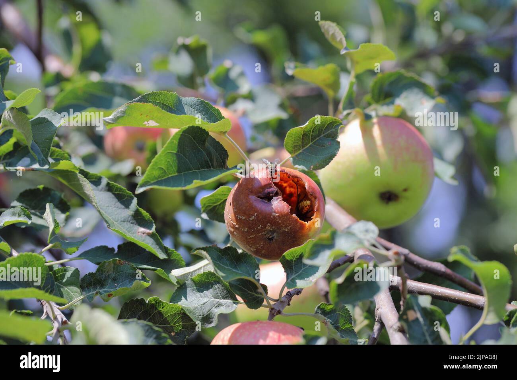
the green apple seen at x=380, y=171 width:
7.9cm.
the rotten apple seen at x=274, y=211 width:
5.8cm.
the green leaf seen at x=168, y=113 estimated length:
7.2cm.
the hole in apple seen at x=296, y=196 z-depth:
43.4cm.
